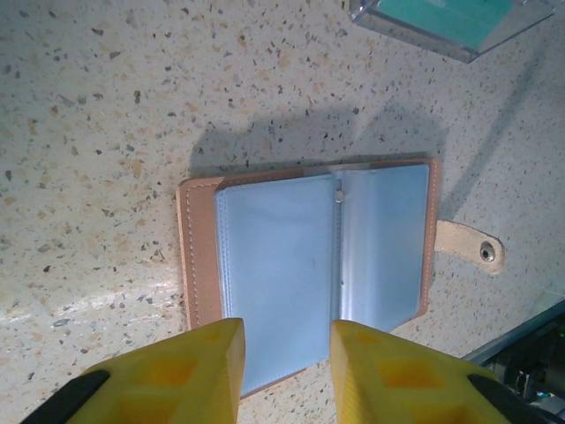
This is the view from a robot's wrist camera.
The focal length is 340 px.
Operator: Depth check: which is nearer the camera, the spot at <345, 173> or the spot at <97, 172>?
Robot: the spot at <97, 172>
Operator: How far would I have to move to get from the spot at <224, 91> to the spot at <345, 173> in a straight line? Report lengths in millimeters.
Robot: about 66 millimetres
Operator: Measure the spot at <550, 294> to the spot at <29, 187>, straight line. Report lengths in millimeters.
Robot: about 469 millimetres
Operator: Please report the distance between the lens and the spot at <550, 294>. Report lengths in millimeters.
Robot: about 373 millimetres
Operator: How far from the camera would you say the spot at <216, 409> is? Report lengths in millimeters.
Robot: about 62 millimetres
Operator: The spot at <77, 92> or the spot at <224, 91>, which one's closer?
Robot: the spot at <77, 92>
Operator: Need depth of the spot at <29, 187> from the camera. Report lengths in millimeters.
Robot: about 106 millimetres
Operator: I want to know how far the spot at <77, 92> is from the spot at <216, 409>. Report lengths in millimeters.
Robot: about 103 millimetres
